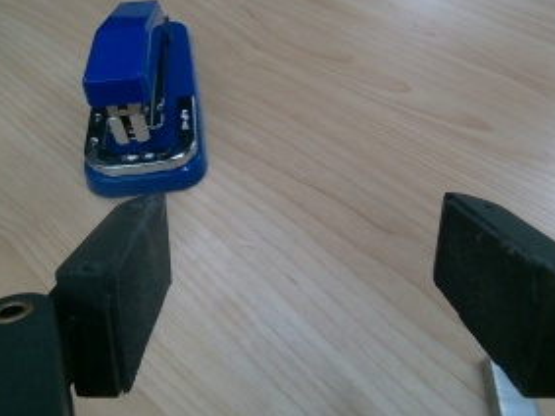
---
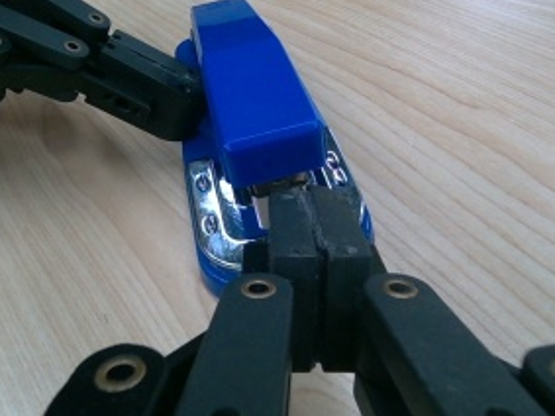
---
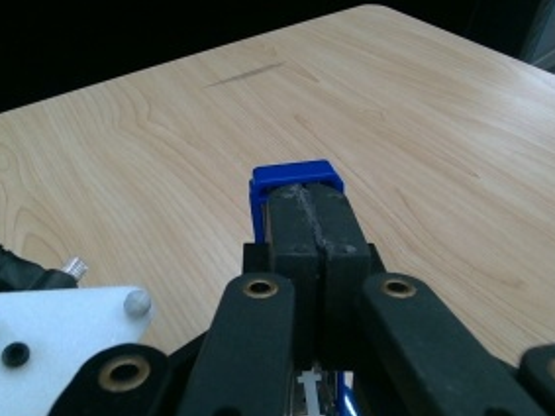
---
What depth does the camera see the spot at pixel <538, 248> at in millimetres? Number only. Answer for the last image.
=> 261
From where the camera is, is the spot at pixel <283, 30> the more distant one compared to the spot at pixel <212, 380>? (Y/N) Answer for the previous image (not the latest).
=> Y
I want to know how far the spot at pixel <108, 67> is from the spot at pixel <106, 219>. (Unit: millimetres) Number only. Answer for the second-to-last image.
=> 55
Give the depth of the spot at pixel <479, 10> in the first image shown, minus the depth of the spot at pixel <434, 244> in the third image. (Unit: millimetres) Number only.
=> 44
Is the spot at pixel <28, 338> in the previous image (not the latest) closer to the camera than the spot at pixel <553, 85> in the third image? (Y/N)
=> Y
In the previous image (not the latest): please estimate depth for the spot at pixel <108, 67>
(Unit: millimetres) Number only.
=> 138
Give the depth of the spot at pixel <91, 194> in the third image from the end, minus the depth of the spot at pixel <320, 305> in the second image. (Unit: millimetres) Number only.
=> 124
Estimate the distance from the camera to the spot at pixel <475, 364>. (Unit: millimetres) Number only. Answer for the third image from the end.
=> 158
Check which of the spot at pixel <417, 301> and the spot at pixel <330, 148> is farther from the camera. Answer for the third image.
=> spot at pixel <330, 148>
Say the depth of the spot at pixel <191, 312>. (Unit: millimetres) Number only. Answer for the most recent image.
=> 232
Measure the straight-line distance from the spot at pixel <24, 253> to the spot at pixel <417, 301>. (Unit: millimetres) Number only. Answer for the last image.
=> 265
